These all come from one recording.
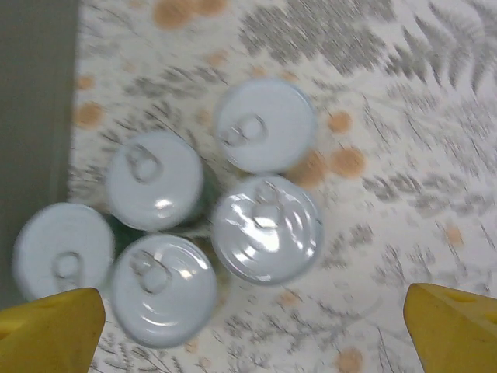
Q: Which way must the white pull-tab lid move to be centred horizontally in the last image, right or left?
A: right
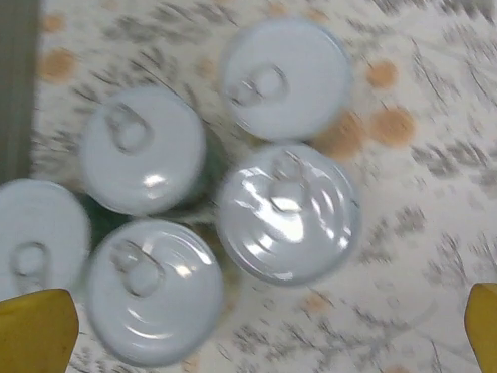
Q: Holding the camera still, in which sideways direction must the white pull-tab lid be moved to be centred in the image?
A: right
